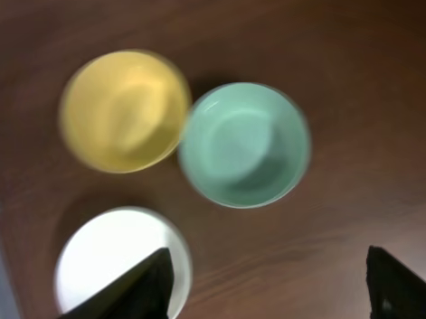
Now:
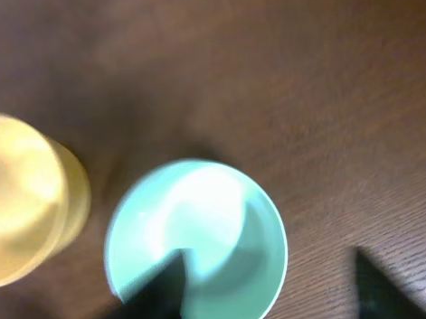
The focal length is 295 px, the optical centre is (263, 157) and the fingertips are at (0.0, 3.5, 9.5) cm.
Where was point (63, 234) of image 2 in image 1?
[175, 145]
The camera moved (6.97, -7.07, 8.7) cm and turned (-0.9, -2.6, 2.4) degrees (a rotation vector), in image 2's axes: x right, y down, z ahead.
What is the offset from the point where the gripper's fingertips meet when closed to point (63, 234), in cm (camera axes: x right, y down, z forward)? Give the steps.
Match in image 1: (175, 145)
Lens distortion: small
Without the rotation = (175, 145) rotated by (0.9, 2.6, -2.4) degrees = (189, 144)
Shift in x = 189 - 63 = 126 px
Pixels from centre = 189 - 263 = -74 px
Depth = (focal length × move right - pixels from centre × move ahead) / shift = (295 × 6.97 - (-74) × 8.7) / 126 = (2056.15 - (-643.8)) / 126 = 2699.95 / 126 = 21.4 cm
Right of the camera ≈ -14.7 cm
Down from the camera ≈ 5.7 cm
Offset = (right, down, depth) - fingertips = (-14.7, 5.7, 21.4) - (0.0, 3.5, 9.5) = (-14.7, 2.2, 11.9) cm
Between the fingers? no
